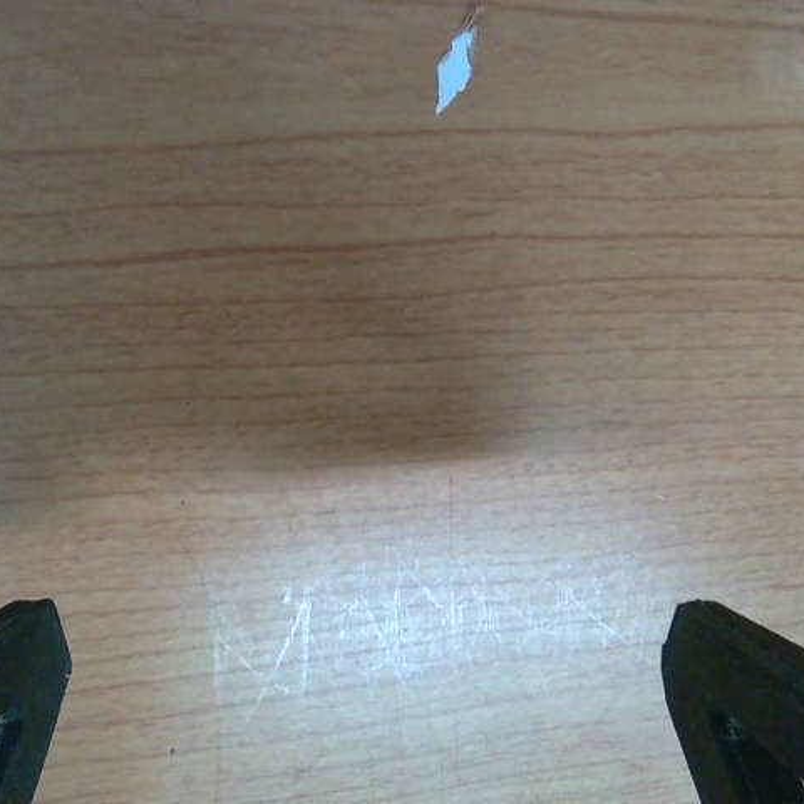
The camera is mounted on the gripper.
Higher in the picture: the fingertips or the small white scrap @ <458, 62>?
the small white scrap @ <458, 62>
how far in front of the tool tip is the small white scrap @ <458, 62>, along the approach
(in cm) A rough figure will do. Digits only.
5
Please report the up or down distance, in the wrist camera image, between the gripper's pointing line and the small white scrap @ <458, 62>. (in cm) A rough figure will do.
up by 8
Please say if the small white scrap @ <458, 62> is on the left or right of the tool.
right
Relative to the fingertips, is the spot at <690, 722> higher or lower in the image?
lower
